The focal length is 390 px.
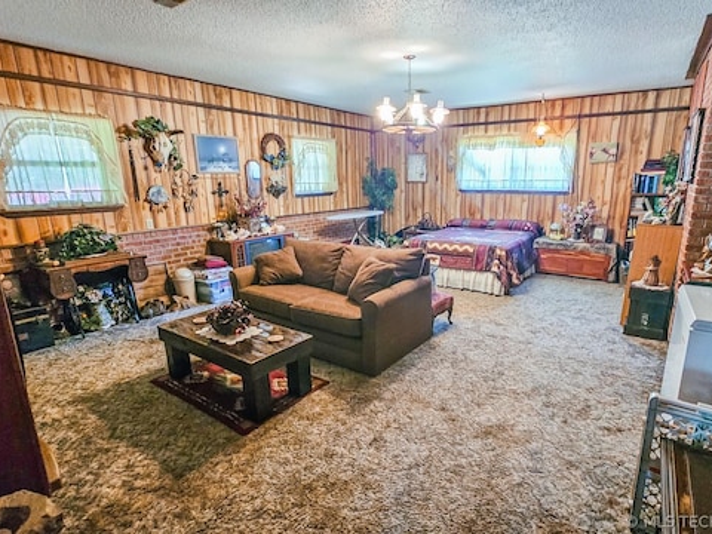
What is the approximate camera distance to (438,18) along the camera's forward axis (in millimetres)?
2821

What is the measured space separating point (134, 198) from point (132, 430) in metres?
2.88

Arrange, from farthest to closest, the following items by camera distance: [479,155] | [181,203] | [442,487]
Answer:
1. [479,155]
2. [181,203]
3. [442,487]

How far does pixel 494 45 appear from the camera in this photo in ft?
11.1

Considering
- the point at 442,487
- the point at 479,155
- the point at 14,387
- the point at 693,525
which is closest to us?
the point at 693,525

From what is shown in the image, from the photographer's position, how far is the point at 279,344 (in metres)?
2.53

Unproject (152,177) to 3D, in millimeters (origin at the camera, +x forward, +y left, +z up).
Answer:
(4595, 2273, 1015)

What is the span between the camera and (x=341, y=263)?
360 centimetres

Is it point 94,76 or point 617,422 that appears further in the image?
point 94,76

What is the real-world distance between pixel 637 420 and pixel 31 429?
2.95 m

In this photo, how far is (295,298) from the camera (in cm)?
339

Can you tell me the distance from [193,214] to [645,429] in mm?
4935

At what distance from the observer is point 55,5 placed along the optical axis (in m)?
2.80

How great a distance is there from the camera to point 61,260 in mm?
3838

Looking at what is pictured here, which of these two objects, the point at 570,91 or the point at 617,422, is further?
the point at 570,91

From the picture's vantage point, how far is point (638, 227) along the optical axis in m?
3.50

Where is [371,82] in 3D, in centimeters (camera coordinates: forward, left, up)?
(481, -22, 230)

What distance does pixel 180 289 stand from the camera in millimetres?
4770

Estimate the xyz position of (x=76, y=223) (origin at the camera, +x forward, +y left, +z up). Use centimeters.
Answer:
(412, 275, 44)

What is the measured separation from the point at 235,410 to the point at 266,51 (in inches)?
123

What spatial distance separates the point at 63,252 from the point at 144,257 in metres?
0.65

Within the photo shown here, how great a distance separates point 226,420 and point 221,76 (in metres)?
3.90

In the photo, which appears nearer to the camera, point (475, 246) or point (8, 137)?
point (8, 137)
